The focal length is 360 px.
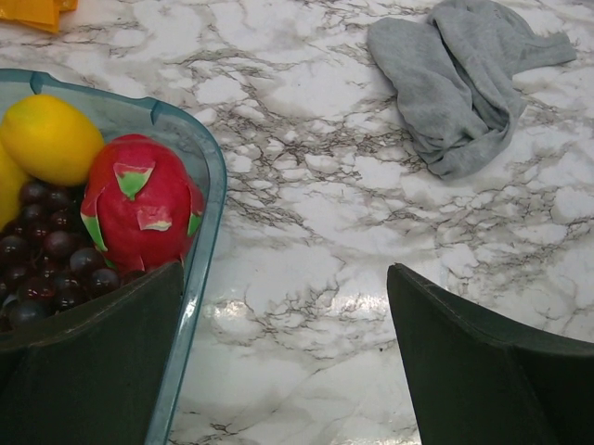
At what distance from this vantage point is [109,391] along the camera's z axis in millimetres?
92

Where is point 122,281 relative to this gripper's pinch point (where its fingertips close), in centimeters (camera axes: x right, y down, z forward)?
(-11.3, 1.8, 9.6)

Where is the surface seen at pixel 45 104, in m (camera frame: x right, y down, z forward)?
(-0.195, -0.095, 0.277)

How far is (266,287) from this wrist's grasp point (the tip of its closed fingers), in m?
0.216

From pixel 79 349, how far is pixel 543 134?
58.1 centimetres

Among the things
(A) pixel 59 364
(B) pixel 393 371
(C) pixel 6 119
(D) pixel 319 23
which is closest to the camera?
(A) pixel 59 364

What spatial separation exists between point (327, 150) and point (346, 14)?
0.222 meters

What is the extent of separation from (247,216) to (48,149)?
0.179m

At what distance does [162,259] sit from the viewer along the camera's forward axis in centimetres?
29.0

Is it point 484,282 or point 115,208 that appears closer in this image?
point 115,208

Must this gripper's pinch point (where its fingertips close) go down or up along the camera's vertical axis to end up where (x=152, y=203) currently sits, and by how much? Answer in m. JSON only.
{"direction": "up", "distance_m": 0.036}

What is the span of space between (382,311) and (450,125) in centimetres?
20.9

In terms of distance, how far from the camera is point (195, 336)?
334mm

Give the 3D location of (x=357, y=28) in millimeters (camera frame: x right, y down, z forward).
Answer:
(80, -272, 494)

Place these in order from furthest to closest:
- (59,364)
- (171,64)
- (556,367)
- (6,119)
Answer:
(171,64) > (6,119) > (59,364) > (556,367)

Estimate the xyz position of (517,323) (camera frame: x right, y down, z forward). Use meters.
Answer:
(0.052, 0.023, 0.086)

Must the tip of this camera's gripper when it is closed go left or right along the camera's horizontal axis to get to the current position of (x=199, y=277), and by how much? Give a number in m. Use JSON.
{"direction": "left", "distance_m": 0.068}

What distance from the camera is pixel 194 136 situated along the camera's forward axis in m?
0.307

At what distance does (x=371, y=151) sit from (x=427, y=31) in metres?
0.197

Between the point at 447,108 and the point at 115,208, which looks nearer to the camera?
the point at 115,208

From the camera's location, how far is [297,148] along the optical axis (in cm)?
41.6

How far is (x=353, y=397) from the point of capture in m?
0.341

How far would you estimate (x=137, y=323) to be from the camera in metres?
0.108

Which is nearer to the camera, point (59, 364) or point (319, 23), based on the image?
point (59, 364)

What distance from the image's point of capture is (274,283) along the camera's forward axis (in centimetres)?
36.2

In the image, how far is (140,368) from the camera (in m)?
0.110

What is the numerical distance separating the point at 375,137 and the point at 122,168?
0.288m
